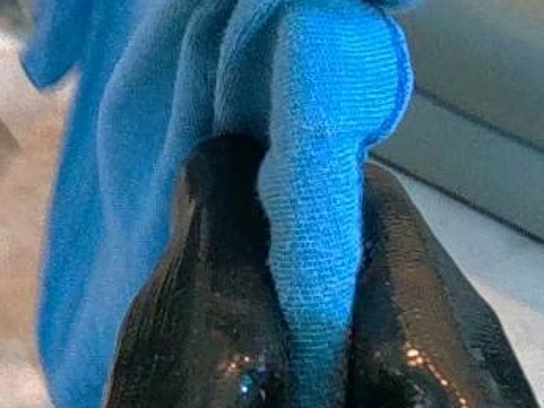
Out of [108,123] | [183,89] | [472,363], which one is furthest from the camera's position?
[108,123]

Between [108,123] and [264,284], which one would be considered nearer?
[264,284]

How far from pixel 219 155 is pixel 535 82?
91.3cm

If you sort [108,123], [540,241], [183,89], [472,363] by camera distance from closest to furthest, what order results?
[472,363] → [183,89] → [108,123] → [540,241]

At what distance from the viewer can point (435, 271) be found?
6.5 centimetres

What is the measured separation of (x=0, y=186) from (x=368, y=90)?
0.922 meters

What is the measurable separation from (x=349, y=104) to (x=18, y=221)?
885 millimetres

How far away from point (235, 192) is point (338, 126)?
14 millimetres

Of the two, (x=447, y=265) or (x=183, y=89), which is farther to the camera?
(x=183, y=89)

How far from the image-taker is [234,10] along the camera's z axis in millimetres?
79

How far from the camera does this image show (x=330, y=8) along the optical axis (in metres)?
0.071

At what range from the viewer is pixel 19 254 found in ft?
2.778

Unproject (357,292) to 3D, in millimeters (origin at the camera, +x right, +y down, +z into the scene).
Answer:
(8, 9, 64)

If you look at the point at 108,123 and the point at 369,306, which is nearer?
the point at 369,306

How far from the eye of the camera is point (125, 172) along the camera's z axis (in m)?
0.124

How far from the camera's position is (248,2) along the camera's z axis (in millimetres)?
74

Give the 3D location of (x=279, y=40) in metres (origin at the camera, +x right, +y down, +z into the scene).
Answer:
(0.001, -0.019, 0.071)

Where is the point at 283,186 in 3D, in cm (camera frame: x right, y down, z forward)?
(0.1, -0.2, 6.4)

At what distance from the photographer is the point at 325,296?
6.2 cm

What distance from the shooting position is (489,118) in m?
0.961

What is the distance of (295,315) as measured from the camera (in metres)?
0.062

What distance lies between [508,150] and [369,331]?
101.5 cm
